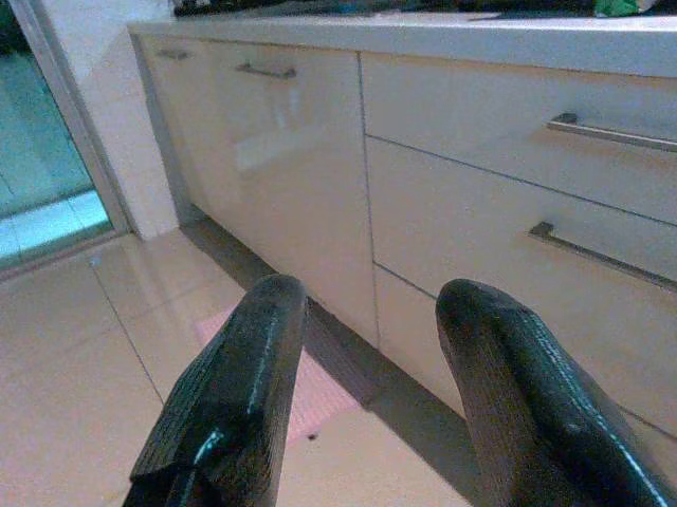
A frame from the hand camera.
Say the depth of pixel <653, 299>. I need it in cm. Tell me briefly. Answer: Along the camera's viewing axis, pixel <653, 299> is 44.1 centimetres out.
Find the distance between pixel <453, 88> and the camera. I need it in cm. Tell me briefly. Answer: Along the camera's viewing axis, pixel <453, 88> is 52.3 centimetres out.
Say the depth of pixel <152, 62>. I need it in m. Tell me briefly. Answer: The camera is separated from pixel <152, 62> by 1.273 metres.
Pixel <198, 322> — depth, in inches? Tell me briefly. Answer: The distance between the lens and pixel <198, 322> is 45.8 inches.
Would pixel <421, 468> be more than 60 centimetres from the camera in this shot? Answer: Yes.
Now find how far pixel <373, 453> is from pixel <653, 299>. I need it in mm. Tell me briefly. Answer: The 3D distance between pixel <653, 299> and pixel <373, 453> comes to 588 millimetres.
